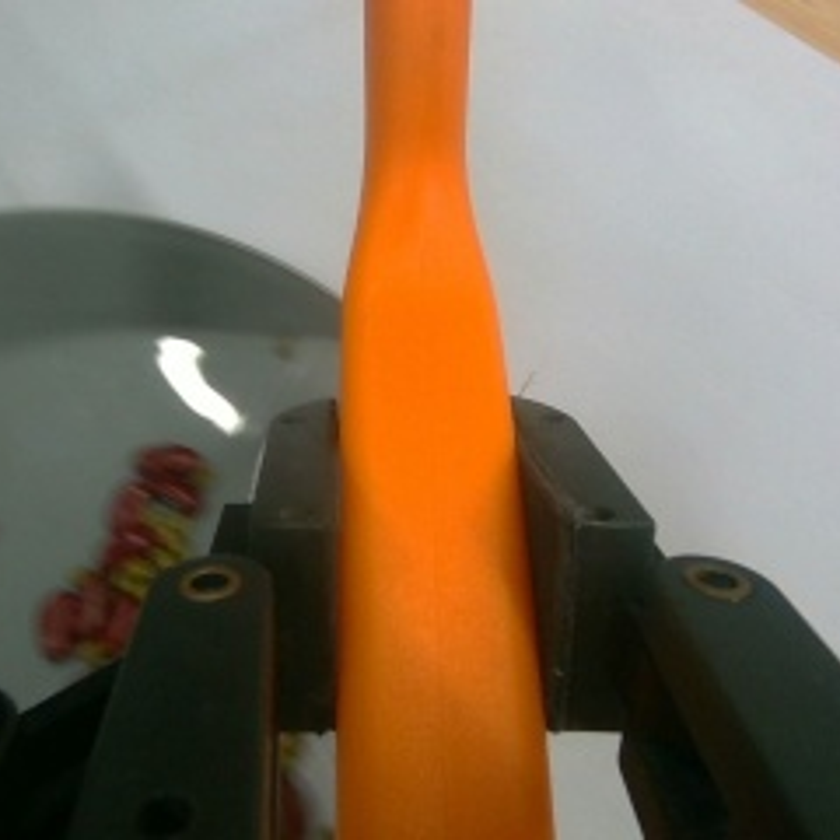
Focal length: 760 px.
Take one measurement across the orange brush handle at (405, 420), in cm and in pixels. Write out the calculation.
Physical size ~ 2.1 cm
Opposite edges: (341, 420), (509, 420)
Size in pixels = 509 - 341 = 168 px
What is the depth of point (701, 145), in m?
0.268
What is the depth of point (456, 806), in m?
0.072
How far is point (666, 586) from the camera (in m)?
0.070
